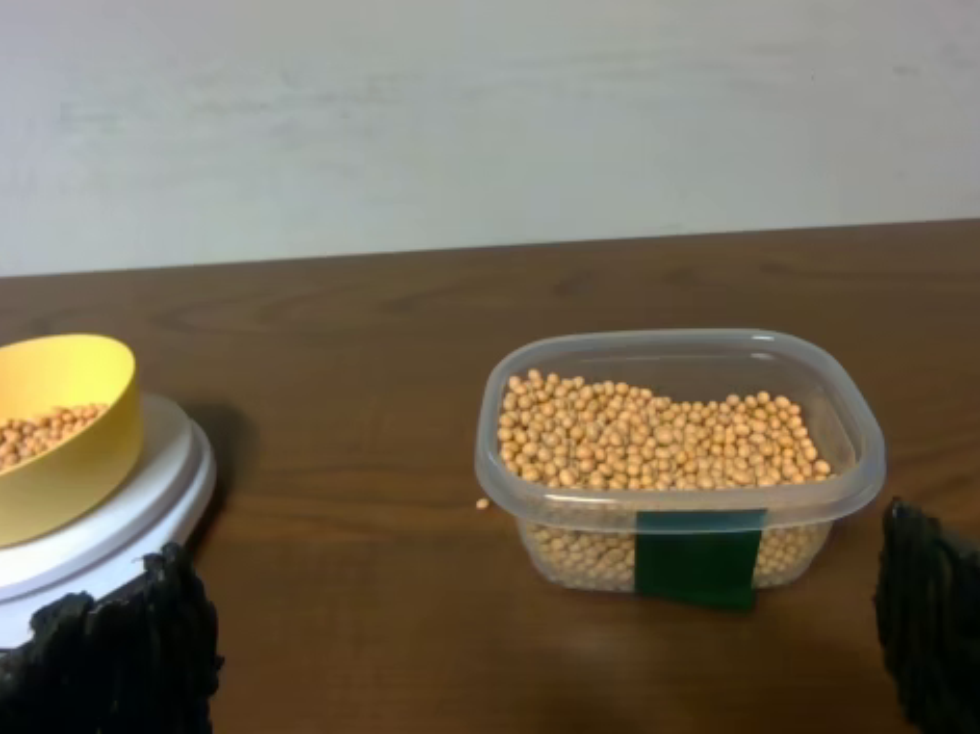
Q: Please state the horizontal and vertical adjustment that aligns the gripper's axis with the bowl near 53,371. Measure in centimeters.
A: Left by 25 cm, down by 8 cm
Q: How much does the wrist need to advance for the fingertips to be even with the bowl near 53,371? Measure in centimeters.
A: Approx. 25 cm
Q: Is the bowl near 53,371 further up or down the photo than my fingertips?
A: Up
